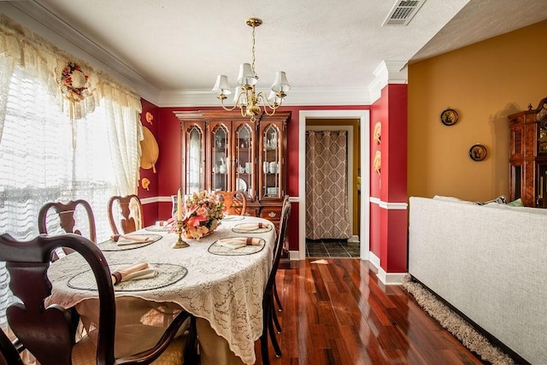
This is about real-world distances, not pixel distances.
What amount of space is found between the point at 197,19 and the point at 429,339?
301 cm

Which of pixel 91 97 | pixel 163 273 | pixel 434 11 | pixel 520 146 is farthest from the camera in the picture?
pixel 520 146

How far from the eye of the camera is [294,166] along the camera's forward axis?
156 inches

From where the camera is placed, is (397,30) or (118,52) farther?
(118,52)

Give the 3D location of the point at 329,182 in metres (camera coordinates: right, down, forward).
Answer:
(1.06, 0.00, 5.19)

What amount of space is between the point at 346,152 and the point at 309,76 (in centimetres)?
217

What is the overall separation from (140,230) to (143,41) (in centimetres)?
173

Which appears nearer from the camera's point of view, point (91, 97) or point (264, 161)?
point (91, 97)

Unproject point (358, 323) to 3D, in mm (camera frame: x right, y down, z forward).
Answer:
(692, 1147, 2221)

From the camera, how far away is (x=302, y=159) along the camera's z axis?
12.9ft

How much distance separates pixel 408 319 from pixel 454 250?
0.70 m

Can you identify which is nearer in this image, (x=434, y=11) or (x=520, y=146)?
(x=434, y=11)

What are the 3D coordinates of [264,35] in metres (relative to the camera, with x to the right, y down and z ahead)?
(-0.08, -1.29, 2.39)

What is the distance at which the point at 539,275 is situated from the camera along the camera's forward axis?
155 cm

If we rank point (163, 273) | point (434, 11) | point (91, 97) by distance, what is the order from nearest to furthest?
point (163, 273) < point (434, 11) < point (91, 97)

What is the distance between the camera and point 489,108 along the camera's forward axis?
336 centimetres

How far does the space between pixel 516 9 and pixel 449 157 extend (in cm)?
160

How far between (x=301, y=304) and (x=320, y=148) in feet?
10.6

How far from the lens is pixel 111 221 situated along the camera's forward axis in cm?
210

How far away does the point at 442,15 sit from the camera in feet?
6.89

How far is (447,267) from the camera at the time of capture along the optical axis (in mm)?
2400

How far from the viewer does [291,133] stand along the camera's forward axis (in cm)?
396

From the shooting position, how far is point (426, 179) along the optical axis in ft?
11.3
